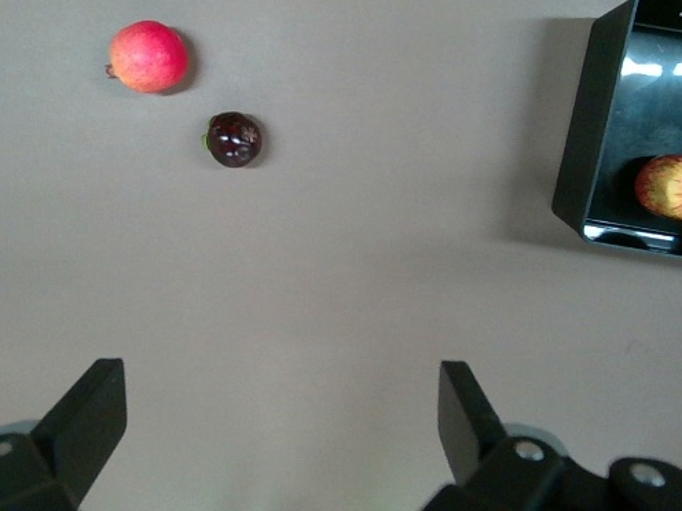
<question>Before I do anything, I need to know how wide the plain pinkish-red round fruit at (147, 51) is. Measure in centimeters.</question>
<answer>7.8 cm</answer>
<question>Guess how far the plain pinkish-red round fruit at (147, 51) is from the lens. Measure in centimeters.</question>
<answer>54.2 cm</answer>
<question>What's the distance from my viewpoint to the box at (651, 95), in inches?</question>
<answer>23.1 in</answer>
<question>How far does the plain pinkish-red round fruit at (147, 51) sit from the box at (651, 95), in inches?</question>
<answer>21.5 in</answer>
